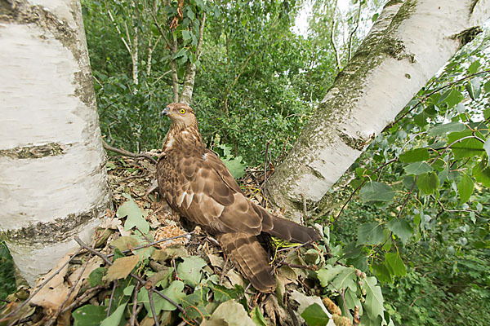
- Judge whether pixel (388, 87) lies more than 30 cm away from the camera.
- Yes.
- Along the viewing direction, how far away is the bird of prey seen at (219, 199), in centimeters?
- 66 cm.
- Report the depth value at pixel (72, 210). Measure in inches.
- 19 in.
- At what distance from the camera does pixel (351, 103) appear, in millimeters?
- 620 mm.
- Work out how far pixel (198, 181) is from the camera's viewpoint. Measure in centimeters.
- 69 cm.
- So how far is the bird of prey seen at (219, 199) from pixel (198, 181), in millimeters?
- 83 mm.
